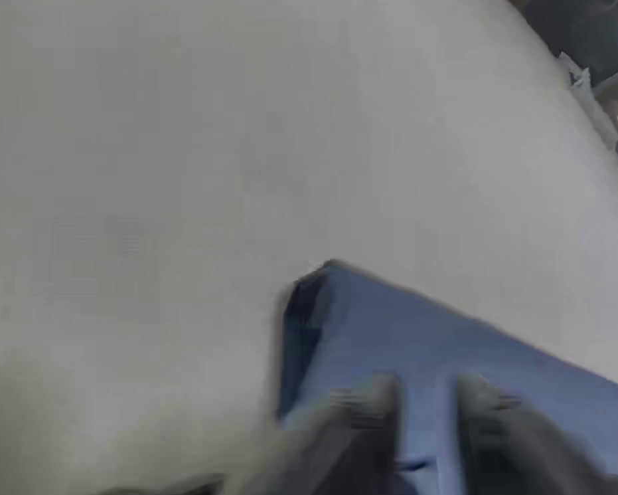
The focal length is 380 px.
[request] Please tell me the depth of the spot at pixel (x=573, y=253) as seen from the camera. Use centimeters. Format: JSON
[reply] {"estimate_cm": 39.4}
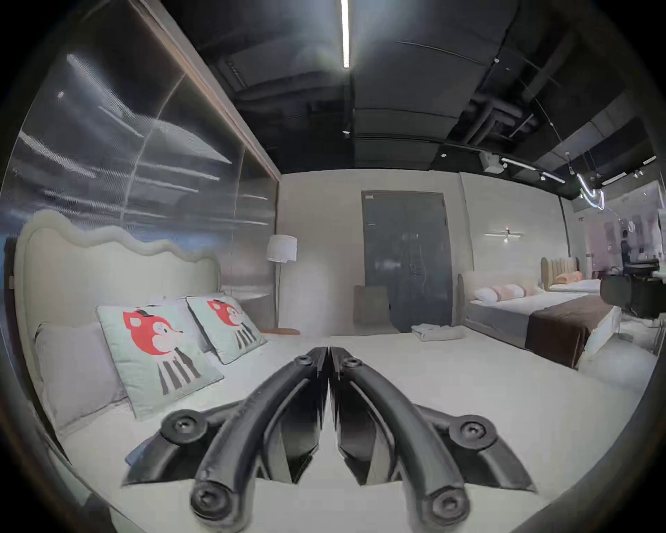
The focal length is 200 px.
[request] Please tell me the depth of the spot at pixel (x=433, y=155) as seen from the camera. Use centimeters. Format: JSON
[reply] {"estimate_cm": 256.2}
